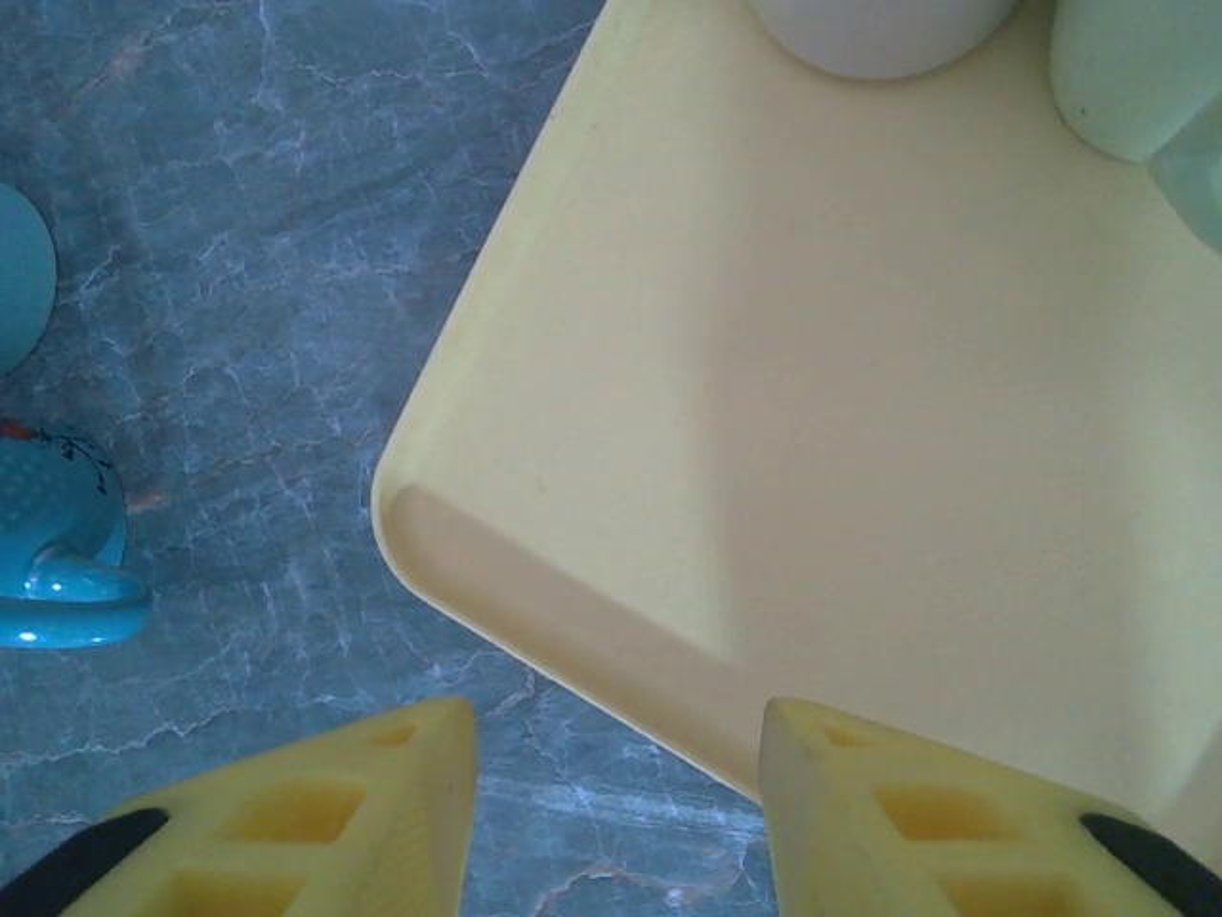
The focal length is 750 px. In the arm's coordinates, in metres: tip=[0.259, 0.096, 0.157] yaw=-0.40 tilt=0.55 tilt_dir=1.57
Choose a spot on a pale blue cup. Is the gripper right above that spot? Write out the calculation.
Pale blue cup: at (65, 591)
Where the gripper would land: (726, 586)
Offset right in the image ≈ -0.212 m
Offset up in the image ≈ -0.003 m
Image right, in the arm's axes = (cos(yaw), sin(yaw)) = (cos(-0.40), sin(-0.40)) = (0.921, -0.389)
Image up, in the arm's axes = (-sin(yaw), cos(yaw)) = (0.389, 0.921)
Move = offset right × image right + offset up × image up = -0.212 × (0.921, -0.389) + (-0.003) × (0.389, 0.921) = (-0.196, 0.080) m
Target = tip + move = (0.259, 0.096) + (-0.196, 0.080) = (0.063, 0.176) m
Distance to move = √((-0.196)² + 0.080²) = 0.212 m
Lined up (within 0.02 m)? 0.212 ≥ 0.02, so no
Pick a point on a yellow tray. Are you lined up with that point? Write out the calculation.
Yellow tray: at (816, 396)
Where the gripper would land: (726, 586)
Offset right in the image ≈ 0.028 m
Offset up in the image ≈ 0.057 m
Image right, in the arm's axes = (cos(yaw), sin(yaw)) = (cos(-0.40), sin(-0.40)) = (0.921, -0.389)
Image up, in the arm's axes = (-sin(yaw), cos(yaw)) = (0.389, 0.921)
Move = offset right × image right + offset up × image up = 0.028 × (0.921, -0.389) + 0.057 × (0.389, 0.921) = (0.048, 0.042) m
Target = tip + move = (0.259, 0.096) + (0.048, 0.042) = (0.307, 0.138) m
Distance to move = √(0.048² + 0.042²) = 0.064 m
Lined up (within 0.02 m)? 0.064 ≥ 0.02, so no
